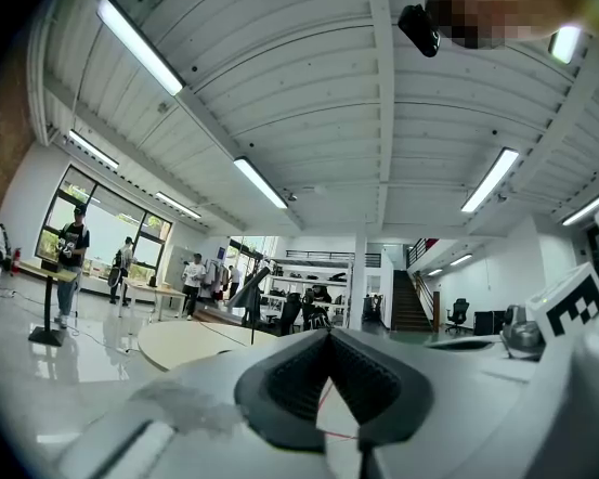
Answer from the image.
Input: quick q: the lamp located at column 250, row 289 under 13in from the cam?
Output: nope
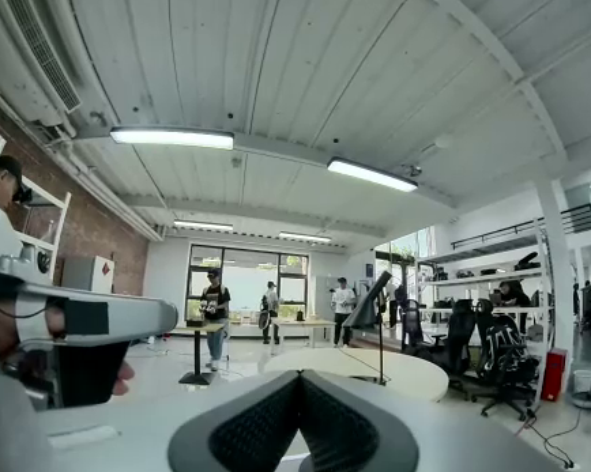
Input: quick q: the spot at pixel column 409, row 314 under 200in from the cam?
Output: yep
